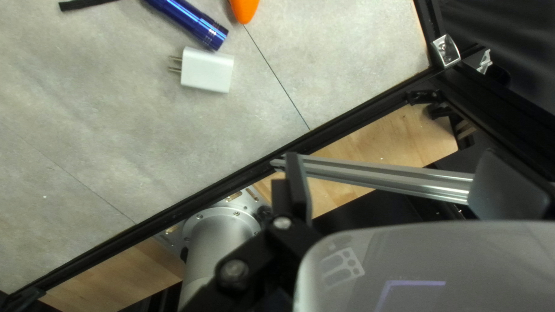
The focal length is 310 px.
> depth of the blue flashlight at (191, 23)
I'd estimate 30.4 cm.
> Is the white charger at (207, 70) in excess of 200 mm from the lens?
Yes
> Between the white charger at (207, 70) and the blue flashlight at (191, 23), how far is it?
Roughly 4.7 cm in a straight line.
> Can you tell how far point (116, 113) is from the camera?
I'd say 37.2 cm.
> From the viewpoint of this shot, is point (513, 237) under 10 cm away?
Yes
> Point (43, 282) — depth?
About 52.1 cm.
